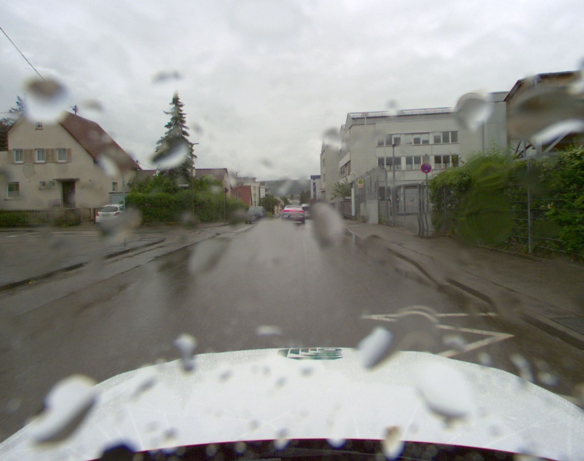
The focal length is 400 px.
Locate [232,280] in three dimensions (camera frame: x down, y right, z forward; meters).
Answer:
(0.93, -1.14, 7.84)

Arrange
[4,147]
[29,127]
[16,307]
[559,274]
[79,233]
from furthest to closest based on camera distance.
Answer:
[29,127] → [79,233] → [4,147] → [559,274] → [16,307]

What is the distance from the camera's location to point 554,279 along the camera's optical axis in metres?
6.63

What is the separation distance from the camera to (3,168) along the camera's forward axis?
3220 centimetres

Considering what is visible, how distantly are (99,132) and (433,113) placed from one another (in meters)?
40.8

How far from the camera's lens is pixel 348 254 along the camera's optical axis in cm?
1173

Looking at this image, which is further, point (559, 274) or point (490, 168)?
point (490, 168)

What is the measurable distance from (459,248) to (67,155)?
31.6m

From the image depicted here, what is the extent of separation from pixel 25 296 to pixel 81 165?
28624mm

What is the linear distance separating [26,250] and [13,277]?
5.29m

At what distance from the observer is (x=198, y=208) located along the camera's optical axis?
1268 inches

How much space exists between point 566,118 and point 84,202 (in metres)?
32.8

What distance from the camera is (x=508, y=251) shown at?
9546 millimetres

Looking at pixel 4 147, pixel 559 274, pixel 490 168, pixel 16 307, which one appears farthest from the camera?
pixel 4 147

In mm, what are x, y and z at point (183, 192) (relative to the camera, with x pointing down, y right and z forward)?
(-2945, -8308, 30589)

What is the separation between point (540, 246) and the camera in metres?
8.48

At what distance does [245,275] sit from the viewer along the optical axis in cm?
840

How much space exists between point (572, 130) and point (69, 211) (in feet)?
99.0

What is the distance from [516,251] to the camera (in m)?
9.23

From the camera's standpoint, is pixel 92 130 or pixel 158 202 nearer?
pixel 158 202

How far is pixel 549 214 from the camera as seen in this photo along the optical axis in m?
7.87

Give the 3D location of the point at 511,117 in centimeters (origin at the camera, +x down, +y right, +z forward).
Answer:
(-410, 802, 1394)
